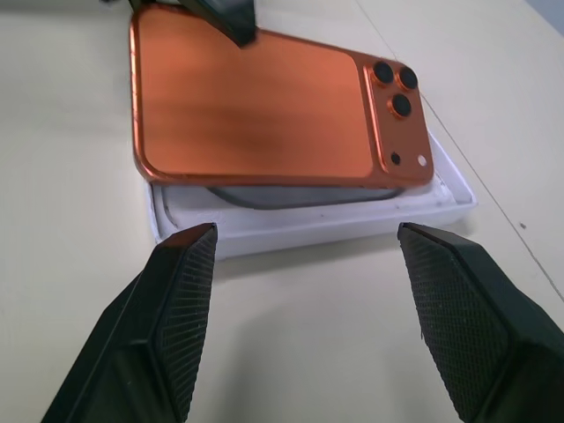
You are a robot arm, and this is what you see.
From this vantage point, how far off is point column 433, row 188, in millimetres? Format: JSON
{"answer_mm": 212}
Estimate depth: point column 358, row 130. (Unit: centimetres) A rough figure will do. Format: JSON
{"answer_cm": 18}
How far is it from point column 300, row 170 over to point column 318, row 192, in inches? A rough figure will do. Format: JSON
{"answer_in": 1}
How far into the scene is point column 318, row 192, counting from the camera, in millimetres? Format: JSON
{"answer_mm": 180}
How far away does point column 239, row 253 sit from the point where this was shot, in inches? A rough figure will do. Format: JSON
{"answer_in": 6}
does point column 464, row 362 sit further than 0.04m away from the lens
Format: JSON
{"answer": true}
